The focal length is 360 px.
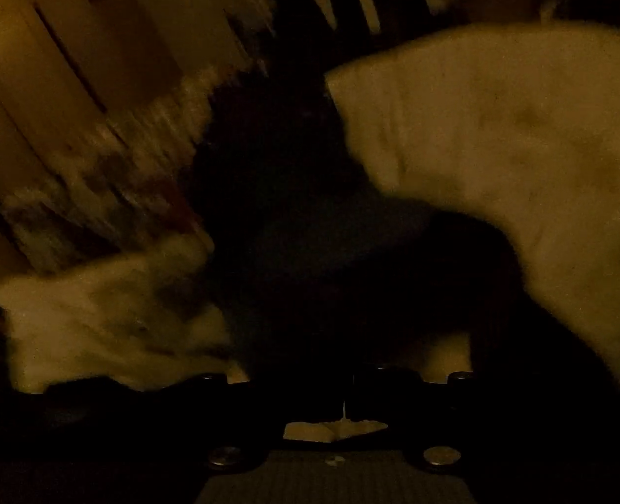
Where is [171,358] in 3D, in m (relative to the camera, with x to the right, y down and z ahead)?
(-0.156, 0.118, 0.381)

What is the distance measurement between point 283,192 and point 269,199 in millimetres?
24

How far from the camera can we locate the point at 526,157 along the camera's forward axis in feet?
1.31

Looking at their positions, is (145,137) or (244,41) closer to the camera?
(145,137)

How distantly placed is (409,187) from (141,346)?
1.299ft

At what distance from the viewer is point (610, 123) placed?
35.1 centimetres

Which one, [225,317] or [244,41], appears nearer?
[225,317]

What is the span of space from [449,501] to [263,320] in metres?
0.34

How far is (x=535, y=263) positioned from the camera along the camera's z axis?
0.949 ft

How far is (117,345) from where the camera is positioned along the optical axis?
37.5cm

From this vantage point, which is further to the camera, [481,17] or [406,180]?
[481,17]

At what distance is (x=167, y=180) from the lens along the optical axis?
54.7cm

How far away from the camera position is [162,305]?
40.9 cm

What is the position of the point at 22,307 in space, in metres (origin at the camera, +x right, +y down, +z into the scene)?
(-0.401, 0.072, 0.393)

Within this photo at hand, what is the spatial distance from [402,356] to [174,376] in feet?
0.80

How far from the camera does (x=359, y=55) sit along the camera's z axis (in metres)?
1.64

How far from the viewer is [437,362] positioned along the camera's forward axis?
28.3 cm

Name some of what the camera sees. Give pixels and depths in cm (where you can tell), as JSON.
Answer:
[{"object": "light cloth", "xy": [108, 317], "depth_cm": 39.0}, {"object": "pale sheet", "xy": [508, 145], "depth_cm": 43.4}, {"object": "dark garment", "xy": [315, 253]}]
